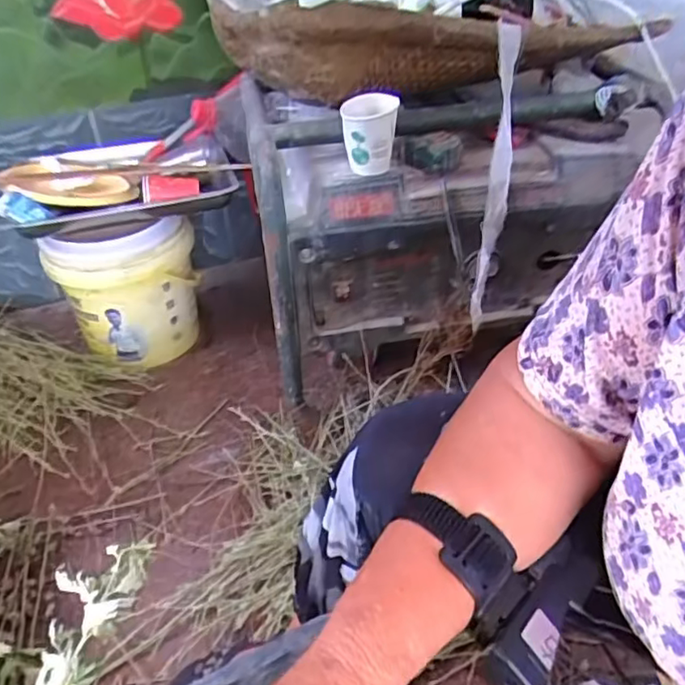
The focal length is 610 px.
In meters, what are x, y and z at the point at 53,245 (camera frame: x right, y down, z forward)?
(-0.520, -0.174, 1.099)

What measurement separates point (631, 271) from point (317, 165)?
0.647 m

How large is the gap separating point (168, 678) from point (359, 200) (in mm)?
652

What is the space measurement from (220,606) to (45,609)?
0.812 feet

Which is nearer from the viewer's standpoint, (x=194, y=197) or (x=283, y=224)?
(x=283, y=224)

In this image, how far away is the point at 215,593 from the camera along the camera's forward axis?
80.3 cm

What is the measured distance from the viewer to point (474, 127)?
847mm

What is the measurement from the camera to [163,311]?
1211 mm

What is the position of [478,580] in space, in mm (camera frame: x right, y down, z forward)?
(70, 122, 313)

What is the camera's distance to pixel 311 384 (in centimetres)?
121.4

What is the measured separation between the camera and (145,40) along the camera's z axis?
1304mm

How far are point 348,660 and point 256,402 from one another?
2.956 feet

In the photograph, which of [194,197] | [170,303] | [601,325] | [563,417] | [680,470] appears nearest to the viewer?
[680,470]

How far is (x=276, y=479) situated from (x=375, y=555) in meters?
0.650

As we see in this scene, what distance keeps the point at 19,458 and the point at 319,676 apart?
0.972 m

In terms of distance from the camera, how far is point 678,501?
268 millimetres

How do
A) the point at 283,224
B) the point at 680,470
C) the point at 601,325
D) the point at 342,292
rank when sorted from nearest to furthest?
the point at 680,470, the point at 601,325, the point at 283,224, the point at 342,292

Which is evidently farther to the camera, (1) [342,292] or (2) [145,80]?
(2) [145,80]

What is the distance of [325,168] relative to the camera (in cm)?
85.5

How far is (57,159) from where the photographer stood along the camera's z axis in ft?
4.187

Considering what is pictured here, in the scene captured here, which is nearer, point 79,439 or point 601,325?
point 601,325

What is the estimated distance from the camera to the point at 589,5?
902mm

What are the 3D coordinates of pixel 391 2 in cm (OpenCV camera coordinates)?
(5.6, -38.9, 69.7)
